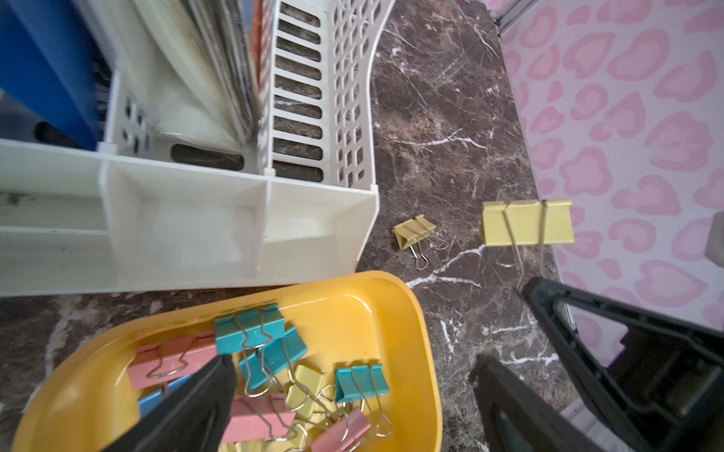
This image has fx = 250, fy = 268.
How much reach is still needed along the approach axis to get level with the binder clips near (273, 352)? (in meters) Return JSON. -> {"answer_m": 0.079}
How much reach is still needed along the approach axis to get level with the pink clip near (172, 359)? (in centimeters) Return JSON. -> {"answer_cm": 5.1}
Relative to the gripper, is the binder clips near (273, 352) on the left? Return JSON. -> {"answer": true}
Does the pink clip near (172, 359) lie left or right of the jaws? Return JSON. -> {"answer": "left"}
